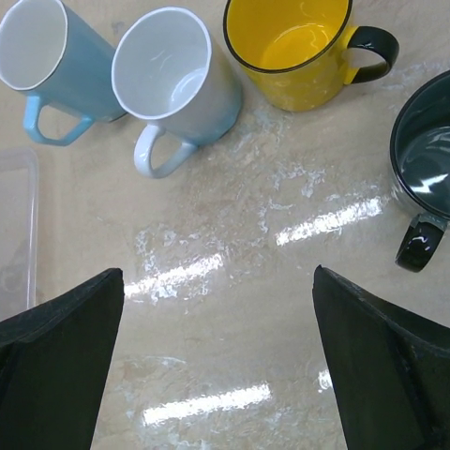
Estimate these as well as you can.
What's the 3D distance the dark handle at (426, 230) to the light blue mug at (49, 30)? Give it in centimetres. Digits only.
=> 33.5
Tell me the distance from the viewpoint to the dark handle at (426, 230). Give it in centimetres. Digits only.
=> 21.4
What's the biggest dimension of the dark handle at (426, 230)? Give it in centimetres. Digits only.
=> 3.3
